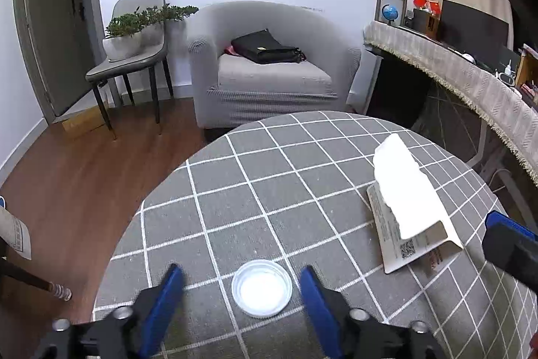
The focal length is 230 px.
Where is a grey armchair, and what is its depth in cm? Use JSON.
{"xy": [264, 72], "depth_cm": 78.3}
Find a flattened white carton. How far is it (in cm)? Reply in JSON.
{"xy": [408, 209], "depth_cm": 9.5}
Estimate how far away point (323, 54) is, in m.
0.804
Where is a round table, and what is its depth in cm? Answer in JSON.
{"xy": [279, 172], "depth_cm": 17.7}
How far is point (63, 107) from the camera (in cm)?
154.7
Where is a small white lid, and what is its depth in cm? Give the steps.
Location: (262, 293)
Endpoints: (240, 309), (282, 267)
Apparent span = sqrt((282 - 240)^2 + (309 - 267)^2) = 59 px
Physical span ≈ 3.2 cm
Depth = focal length * physical span / apparent span = 230 * 3.2 / 59 = 12.5 cm
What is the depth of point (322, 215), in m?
0.152
